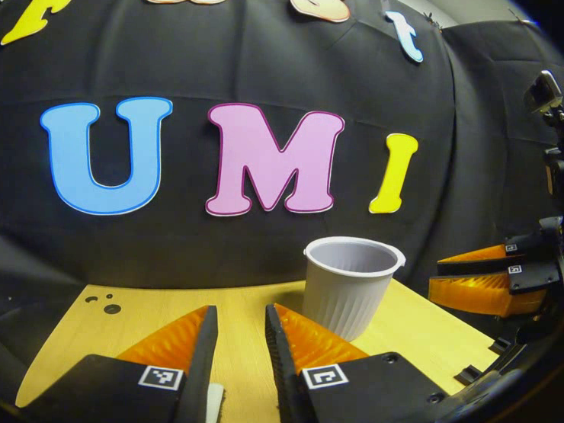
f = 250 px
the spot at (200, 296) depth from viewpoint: 66 cm
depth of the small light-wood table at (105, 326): 43 cm
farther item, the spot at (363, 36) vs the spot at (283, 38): The spot at (363, 36)
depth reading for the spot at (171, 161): 51 cm
